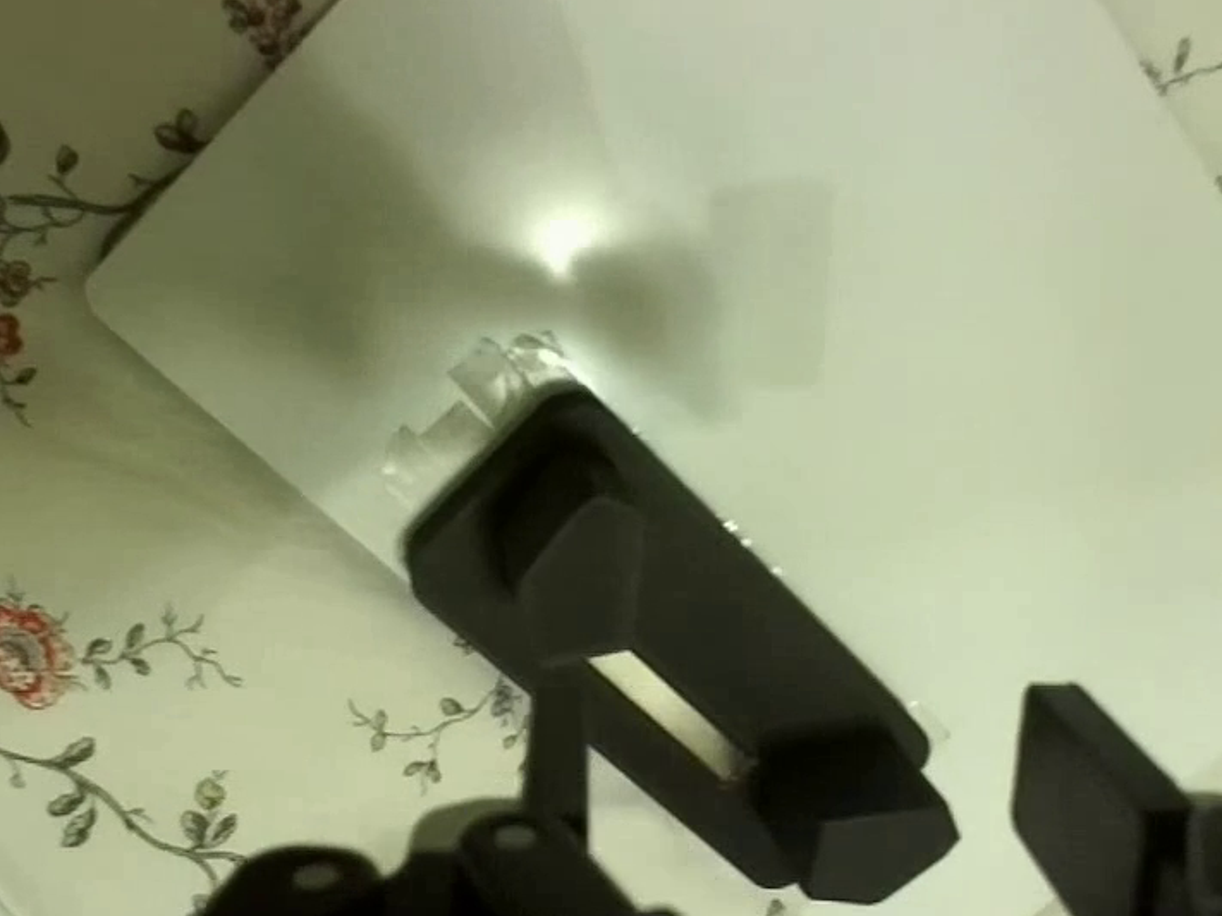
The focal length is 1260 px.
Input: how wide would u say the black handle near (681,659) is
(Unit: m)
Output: 0.062 metres
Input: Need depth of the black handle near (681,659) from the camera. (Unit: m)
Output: 0.316 metres
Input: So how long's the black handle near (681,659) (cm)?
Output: 14.8 centimetres
